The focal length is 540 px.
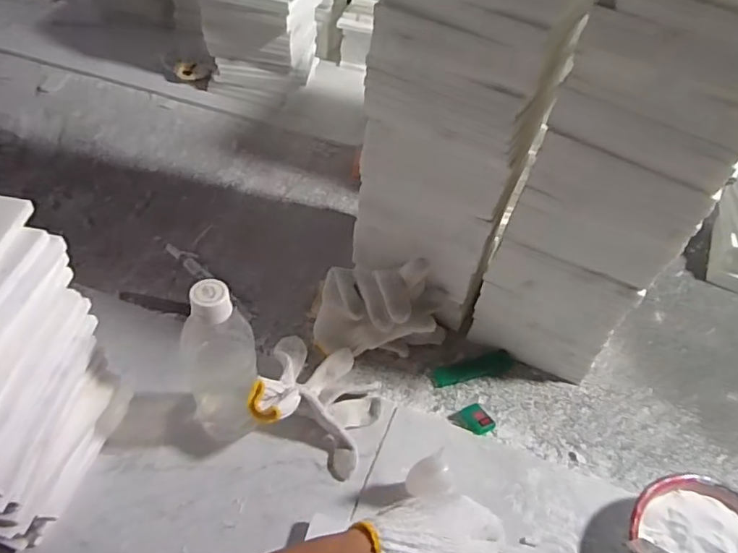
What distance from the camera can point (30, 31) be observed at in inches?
45.78

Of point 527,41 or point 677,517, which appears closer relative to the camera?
point 527,41

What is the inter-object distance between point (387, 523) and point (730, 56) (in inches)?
16.01

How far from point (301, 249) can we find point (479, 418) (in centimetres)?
36.1

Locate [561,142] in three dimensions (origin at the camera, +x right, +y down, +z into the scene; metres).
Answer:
(0.170, -0.118, 0.487)

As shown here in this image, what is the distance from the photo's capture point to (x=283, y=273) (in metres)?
0.769

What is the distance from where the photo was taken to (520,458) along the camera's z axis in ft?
1.904

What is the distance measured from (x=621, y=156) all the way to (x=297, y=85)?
686 mm

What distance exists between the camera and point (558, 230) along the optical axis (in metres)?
0.542

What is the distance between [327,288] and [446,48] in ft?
0.959

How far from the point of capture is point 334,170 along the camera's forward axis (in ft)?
3.031

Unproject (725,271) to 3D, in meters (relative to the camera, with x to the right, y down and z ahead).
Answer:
(0.523, -0.007, 0.789)

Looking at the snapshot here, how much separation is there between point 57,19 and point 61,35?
0.064 metres

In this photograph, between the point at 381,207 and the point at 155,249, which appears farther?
the point at 155,249

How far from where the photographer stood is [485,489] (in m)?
0.543

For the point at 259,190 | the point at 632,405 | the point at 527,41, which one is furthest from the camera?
the point at 259,190

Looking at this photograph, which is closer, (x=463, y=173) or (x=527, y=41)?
(x=527, y=41)

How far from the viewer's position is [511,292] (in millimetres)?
608

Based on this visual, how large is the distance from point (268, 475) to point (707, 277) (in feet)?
2.286

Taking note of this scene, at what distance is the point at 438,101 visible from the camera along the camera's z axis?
0.509 m

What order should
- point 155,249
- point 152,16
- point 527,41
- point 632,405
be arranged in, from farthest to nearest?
point 152,16
point 155,249
point 632,405
point 527,41

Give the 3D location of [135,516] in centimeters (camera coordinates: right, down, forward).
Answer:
(-22.1, 22.8, 50.6)

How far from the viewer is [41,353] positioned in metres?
0.411
